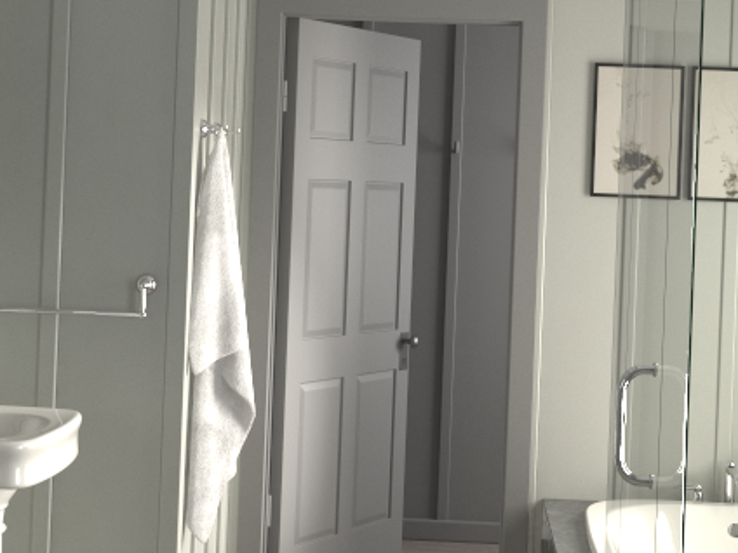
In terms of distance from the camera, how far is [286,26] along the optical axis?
17.7ft

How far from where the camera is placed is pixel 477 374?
6665 millimetres

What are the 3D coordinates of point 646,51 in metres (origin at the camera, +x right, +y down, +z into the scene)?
(0.57, -0.47, 3.14)

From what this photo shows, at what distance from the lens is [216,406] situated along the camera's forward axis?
14.9 ft

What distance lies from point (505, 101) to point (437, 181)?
1.49ft

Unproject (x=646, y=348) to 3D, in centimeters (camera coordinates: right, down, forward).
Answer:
(54, 14, 299)

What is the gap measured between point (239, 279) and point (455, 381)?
232 cm

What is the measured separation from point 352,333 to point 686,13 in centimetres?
331

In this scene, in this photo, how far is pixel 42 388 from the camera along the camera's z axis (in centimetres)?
439

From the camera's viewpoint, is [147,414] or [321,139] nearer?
[147,414]

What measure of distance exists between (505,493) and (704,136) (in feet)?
10.1

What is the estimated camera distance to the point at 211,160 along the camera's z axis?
446cm

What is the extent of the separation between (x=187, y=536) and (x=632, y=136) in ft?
6.54

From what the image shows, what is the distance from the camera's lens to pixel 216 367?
4545 millimetres

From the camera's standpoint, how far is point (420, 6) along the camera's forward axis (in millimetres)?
5270

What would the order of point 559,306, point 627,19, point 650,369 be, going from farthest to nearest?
1. point 559,306
2. point 627,19
3. point 650,369

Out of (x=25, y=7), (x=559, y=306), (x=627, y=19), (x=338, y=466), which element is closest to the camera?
(x=627, y=19)

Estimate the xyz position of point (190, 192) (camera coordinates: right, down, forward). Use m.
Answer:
(-0.50, -0.24, 4.34)

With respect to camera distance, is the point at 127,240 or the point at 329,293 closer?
the point at 127,240

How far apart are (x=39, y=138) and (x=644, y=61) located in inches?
75.9

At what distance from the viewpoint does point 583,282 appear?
209 inches

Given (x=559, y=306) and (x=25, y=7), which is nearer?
(x=25, y=7)

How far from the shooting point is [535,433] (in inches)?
210
